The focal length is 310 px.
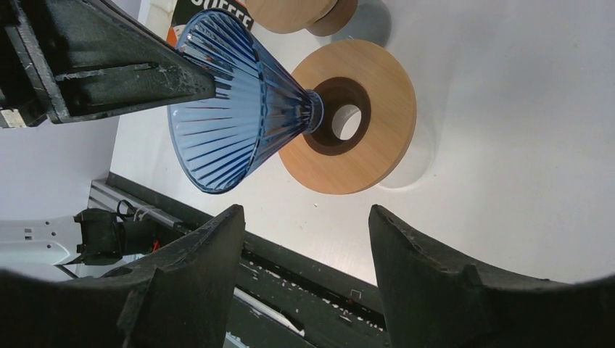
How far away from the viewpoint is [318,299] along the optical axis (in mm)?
401

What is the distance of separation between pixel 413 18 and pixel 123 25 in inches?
12.25

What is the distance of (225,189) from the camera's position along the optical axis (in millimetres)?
166

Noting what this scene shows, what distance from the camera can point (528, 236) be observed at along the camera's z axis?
0.28 meters

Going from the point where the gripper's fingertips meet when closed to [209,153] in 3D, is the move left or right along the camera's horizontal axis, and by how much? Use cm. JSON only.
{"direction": "left", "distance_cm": 6.2}

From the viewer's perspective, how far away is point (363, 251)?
37.4 cm

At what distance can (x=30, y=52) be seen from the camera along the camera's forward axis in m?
0.15

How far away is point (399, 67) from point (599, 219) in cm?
21.7

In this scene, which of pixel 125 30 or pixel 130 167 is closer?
pixel 125 30

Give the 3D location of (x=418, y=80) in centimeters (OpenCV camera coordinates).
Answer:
(12.3, -10.5, 35.2)

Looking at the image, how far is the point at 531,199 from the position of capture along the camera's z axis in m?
0.28

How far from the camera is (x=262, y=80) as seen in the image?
0.451 ft

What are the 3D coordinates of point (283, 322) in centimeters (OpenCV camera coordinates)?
(-3.7, 20.4, 42.6)

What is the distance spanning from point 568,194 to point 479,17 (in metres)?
0.19

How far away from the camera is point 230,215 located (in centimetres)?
12.2

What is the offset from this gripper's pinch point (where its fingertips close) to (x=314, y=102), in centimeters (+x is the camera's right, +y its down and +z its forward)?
(0.4, -6.4, 5.7)

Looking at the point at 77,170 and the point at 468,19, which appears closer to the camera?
the point at 468,19

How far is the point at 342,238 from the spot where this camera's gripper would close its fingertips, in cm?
25.2

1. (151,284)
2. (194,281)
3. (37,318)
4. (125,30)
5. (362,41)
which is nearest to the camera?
(37,318)

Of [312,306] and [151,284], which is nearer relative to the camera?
[151,284]

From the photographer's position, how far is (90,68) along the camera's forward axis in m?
0.16

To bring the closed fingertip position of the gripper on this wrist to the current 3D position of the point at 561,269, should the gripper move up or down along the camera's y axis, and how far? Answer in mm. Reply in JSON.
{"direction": "down", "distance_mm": 66}

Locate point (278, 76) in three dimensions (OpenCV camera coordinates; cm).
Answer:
(-1.6, -4.9, 15.6)

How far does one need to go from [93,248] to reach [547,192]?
23.55 inches

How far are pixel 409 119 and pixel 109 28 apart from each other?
18.2 cm

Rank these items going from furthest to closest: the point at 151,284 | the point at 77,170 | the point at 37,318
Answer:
1. the point at 77,170
2. the point at 151,284
3. the point at 37,318
